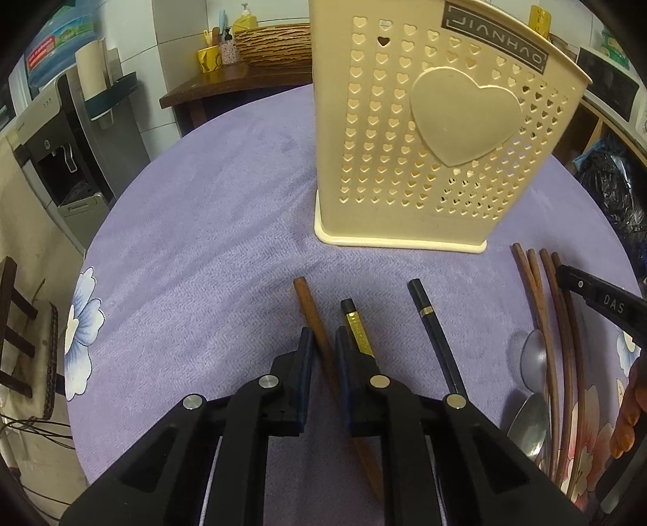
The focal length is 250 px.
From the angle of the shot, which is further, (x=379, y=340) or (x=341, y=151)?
(x=379, y=340)

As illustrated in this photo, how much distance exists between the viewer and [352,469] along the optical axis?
0.09 metres

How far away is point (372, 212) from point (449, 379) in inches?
4.09

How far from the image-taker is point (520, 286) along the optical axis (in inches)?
5.74

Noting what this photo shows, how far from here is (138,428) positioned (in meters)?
0.09

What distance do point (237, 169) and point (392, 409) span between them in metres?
0.22

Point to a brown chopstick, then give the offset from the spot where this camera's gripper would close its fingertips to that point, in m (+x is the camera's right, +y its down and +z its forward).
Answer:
(313, 320), offset (-0.005, -0.009, -0.002)

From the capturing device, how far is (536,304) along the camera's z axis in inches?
5.20

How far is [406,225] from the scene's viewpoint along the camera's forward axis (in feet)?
0.48

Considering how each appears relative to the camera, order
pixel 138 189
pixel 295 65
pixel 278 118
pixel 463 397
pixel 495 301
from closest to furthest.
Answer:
1. pixel 463 397
2. pixel 495 301
3. pixel 138 189
4. pixel 278 118
5. pixel 295 65

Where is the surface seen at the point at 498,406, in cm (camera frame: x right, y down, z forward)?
(10.3, 7.9, 10.3)

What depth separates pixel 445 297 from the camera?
141 mm

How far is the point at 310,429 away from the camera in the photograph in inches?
4.01

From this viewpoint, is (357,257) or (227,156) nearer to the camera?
(357,257)

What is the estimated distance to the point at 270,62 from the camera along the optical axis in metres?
0.48

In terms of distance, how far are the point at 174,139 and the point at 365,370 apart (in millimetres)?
911

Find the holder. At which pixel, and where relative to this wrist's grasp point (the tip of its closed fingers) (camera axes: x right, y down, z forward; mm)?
(425, 134), offset (44, -94, -41)

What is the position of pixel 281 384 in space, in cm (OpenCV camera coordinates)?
(-1.4, 3.8, 7.6)

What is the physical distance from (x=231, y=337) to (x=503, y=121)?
174 millimetres
